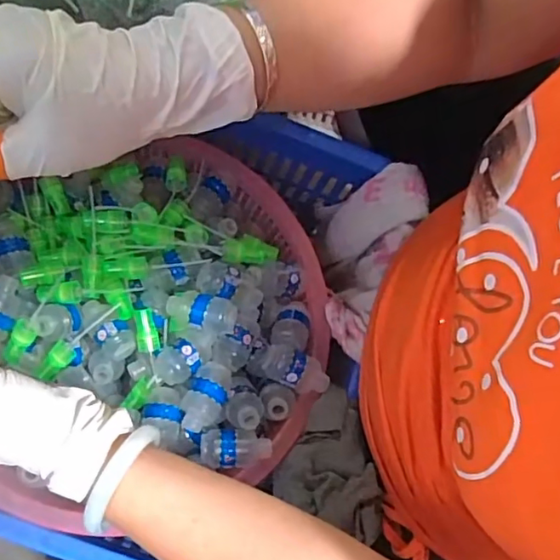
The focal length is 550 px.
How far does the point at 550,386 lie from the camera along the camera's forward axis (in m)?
0.24

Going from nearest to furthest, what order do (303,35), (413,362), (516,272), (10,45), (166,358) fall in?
(10,45) < (516,272) < (303,35) < (413,362) < (166,358)

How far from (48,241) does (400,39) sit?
12.59 inches

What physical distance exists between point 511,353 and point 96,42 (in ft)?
0.77

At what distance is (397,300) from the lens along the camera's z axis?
0.43 metres

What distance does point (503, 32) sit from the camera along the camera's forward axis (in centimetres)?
36.2

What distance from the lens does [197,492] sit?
0.30 metres

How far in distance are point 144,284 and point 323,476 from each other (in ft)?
0.71

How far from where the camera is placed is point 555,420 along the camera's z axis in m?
0.23

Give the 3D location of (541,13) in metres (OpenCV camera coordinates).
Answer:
(0.139, -0.142, 0.352)

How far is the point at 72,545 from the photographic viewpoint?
38.4 cm

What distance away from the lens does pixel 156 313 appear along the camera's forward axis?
45.3 cm

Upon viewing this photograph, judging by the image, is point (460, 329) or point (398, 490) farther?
point (398, 490)

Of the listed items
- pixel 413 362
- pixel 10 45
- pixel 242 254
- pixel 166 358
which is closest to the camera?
pixel 10 45

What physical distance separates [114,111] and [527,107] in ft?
0.61

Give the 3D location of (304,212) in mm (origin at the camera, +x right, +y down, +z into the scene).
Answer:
(21, -70, 651)

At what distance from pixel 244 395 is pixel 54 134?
0.25m

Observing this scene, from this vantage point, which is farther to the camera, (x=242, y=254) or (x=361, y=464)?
(x=242, y=254)

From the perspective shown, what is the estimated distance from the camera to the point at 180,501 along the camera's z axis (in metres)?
0.29

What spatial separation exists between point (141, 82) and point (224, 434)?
267 mm

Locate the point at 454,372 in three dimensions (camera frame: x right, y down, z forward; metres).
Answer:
(0.086, 0.050, 0.291)

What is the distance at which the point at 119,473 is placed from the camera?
0.29m

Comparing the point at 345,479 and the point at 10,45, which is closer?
the point at 10,45
